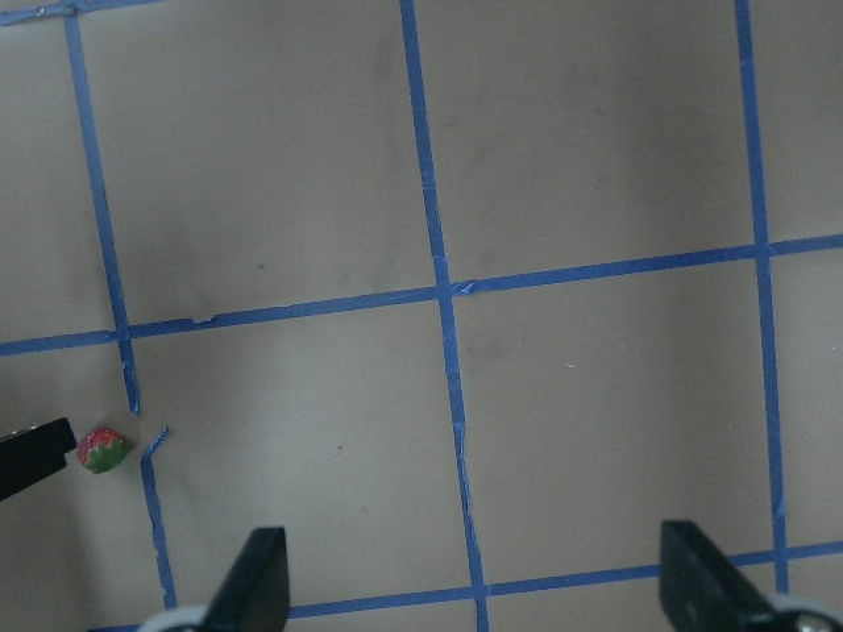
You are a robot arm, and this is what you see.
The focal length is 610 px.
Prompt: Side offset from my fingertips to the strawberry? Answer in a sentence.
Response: I'd say 9.6 inches left.

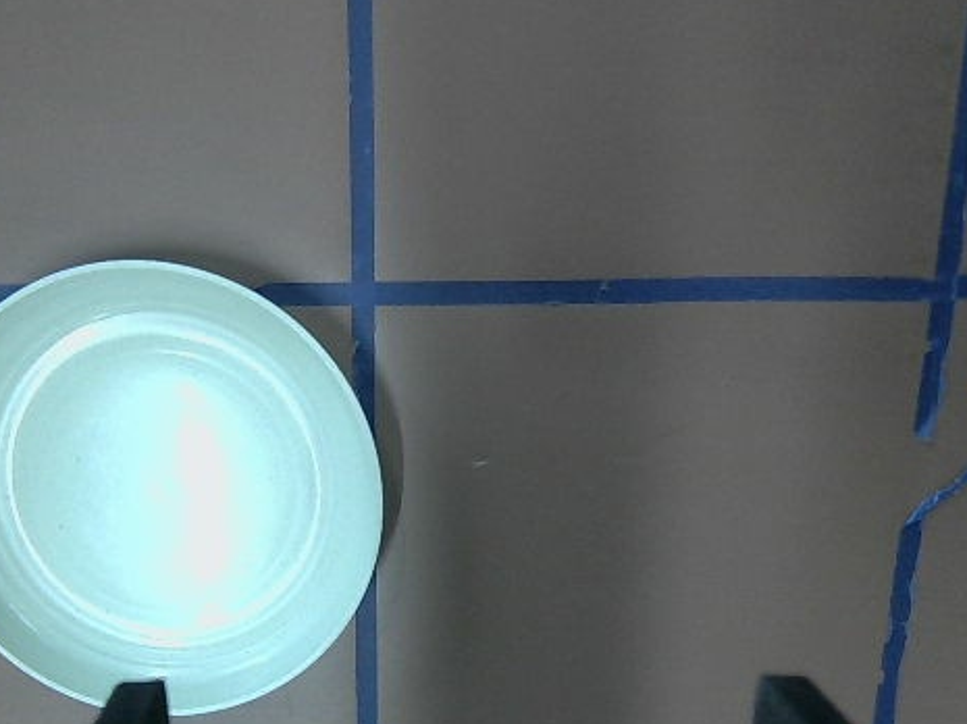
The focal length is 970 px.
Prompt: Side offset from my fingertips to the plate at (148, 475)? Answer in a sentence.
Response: I'd say 4.8 inches left.

